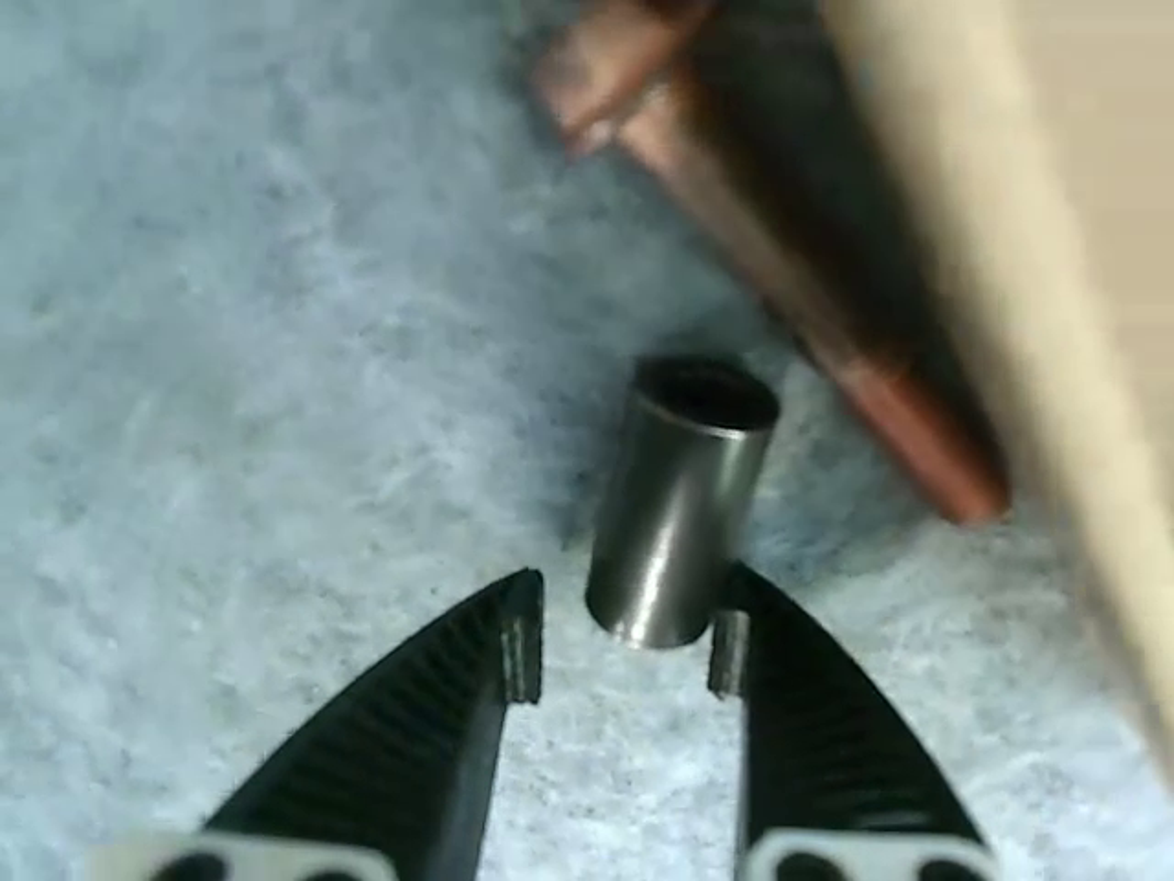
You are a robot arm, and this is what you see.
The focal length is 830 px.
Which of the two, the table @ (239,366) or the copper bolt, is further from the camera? the table
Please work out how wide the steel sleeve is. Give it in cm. 1.6 centimetres
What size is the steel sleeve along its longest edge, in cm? 3.7 centimetres
